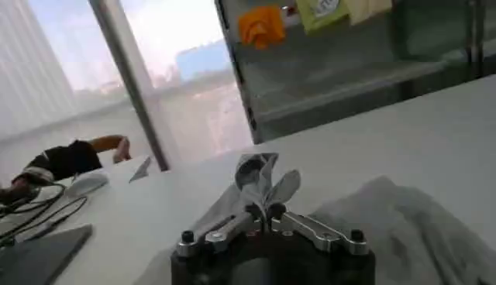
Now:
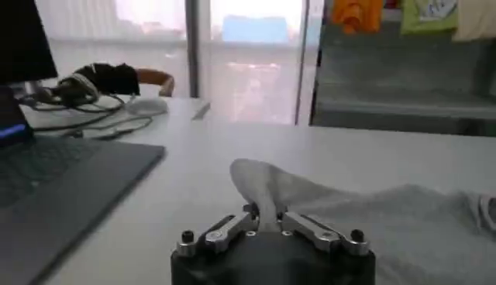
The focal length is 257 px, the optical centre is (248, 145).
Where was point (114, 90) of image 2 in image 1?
[73, 170]
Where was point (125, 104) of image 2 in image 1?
[66, 189]
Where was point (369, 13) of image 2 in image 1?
[271, 26]
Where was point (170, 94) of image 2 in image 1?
[127, 155]
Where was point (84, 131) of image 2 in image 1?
[17, 236]
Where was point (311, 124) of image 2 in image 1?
[257, 142]
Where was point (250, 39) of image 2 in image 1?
[187, 77]
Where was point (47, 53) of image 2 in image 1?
out of view
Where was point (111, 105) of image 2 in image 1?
[51, 195]
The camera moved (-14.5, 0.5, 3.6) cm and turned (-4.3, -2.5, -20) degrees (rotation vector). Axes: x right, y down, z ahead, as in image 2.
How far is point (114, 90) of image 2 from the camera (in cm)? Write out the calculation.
In image 1: (73, 170)
Lens distortion: small
Without the rotation = (73, 170) rotated by (4.3, 2.5, 20) degrees = (93, 93)
Disparity in x = 93 - 114 = -21 px
Pixels from centre = 93 - 248 = -155 px
Depth = (focal length * move right - pixels from centre * move ahead) / disparity = (257 * (-14.5) - (-155) * 3.6) / (-21) = (-3726.5 - (-558)) / (-21) = -3168.5 / (-21) = 150.9 cm
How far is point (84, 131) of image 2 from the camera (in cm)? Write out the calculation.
In image 1: (17, 236)
Lens distortion: small
Without the rotation = (17, 236) rotated by (4.3, 2.5, 20) degrees = (26, 135)
Disparity in x = 26 - 84 = -58 px
Pixels from centre = 26 - 248 = -222 px
Depth = (focal length * move right - pixels from centre * move ahead) / disparity = (257 * (-14.5) - (-222) * 3.6) / (-58) = (-3726.5 - (-799.2)) / (-58) = -2927.3 / (-58) = 50.5 cm
